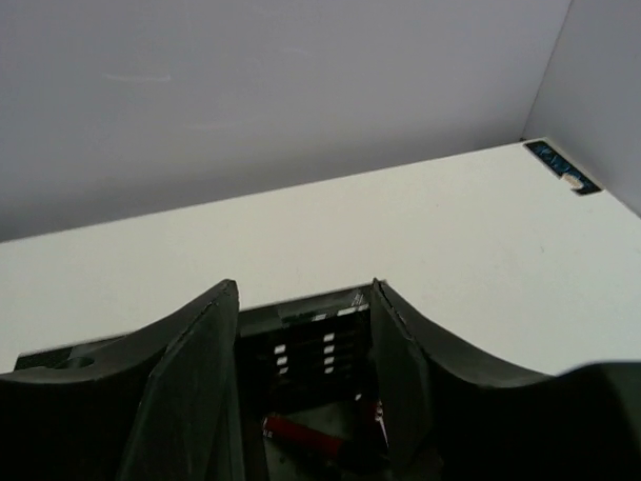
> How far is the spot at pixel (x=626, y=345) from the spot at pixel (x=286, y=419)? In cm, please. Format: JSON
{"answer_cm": 28.6}
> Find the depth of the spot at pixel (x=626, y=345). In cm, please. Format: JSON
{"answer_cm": 33.6}
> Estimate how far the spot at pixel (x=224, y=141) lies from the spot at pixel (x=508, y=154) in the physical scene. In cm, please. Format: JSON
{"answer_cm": 35.7}
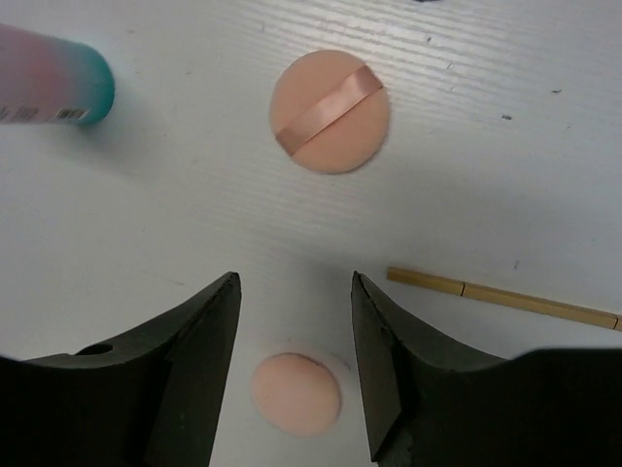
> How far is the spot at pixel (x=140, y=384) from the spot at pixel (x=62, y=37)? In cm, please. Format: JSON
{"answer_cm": 24.0}
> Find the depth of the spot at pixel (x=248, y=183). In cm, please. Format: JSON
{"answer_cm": 21.8}
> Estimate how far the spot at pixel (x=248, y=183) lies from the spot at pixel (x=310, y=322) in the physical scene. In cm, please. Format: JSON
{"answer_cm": 9.1}
